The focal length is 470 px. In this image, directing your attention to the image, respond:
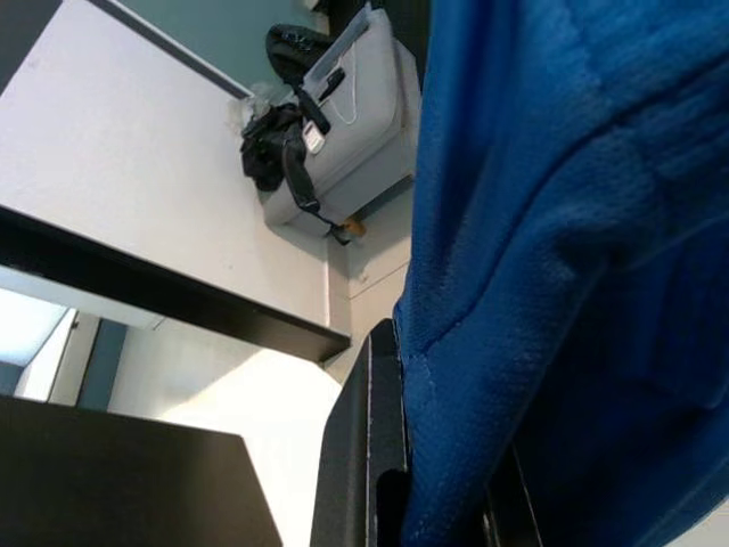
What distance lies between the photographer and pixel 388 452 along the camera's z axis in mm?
64

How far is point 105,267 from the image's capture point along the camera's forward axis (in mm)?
933

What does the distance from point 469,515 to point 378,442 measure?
15 mm

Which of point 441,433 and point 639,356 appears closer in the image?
point 441,433

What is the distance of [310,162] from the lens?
1.127 meters

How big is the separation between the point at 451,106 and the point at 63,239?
100.0 centimetres

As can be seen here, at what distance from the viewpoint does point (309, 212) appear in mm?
1172

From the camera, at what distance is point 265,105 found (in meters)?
1.183

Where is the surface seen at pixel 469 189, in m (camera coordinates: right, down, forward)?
(0.016, -0.013, 0.071)

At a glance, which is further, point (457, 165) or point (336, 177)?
point (336, 177)

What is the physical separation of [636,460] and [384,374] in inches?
2.31

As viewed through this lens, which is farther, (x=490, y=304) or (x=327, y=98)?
(x=327, y=98)

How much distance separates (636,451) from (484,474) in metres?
0.052

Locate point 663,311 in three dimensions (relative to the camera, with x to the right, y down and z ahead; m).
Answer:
(0.051, 0.007, 0.079)

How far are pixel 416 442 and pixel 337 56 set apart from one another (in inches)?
51.85

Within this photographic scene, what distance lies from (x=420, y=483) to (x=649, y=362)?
0.051 meters

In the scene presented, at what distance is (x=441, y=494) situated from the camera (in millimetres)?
60

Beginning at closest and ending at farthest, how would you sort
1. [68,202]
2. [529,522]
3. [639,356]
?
[529,522]
[639,356]
[68,202]

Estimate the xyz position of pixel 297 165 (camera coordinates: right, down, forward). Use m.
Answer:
(-0.168, -0.259, 1.129)

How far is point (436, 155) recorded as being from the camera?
0.243 ft

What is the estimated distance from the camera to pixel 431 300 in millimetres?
73

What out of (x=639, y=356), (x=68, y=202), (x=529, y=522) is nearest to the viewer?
(x=529, y=522)

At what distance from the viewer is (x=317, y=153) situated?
3.663ft
